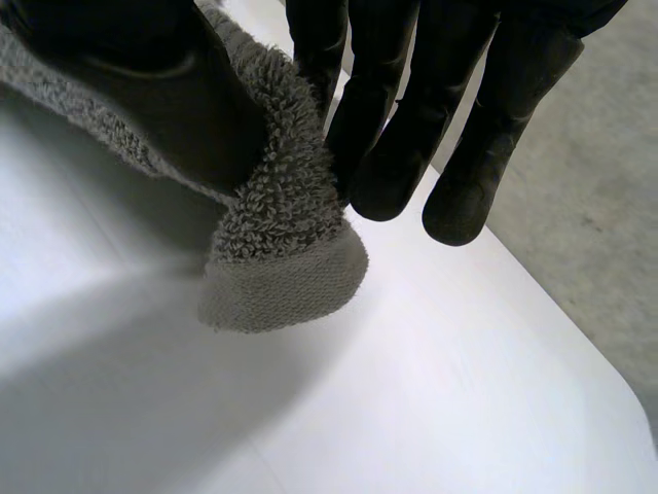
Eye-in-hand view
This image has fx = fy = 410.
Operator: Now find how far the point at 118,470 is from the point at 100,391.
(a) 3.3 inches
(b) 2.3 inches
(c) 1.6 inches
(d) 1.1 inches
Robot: (d) 1.1 inches
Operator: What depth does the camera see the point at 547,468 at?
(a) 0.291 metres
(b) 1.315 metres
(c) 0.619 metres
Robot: (a) 0.291 metres
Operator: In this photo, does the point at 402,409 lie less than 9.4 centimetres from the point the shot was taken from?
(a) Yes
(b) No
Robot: (b) No
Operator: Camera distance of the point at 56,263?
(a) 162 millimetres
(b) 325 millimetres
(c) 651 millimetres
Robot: (a) 162 millimetres
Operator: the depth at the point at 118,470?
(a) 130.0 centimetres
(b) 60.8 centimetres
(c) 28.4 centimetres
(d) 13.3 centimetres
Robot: (d) 13.3 centimetres
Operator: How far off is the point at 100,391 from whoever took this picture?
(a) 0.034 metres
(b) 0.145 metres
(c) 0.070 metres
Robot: (b) 0.145 metres
